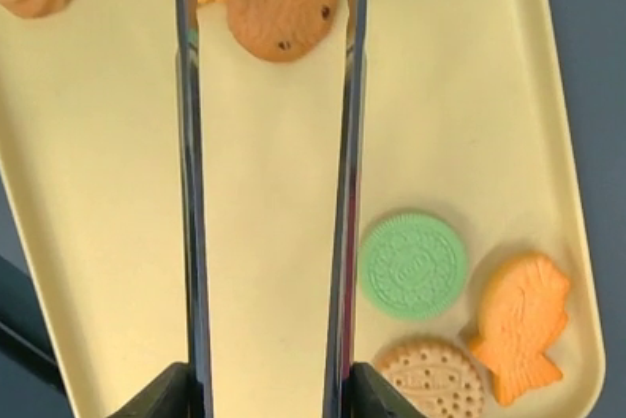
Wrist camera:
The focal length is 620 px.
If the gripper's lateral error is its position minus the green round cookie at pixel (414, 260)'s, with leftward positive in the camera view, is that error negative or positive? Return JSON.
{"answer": "positive"}
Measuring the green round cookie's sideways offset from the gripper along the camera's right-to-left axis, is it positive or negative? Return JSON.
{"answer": "negative"}
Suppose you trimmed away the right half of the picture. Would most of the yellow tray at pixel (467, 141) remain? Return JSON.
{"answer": "no"}
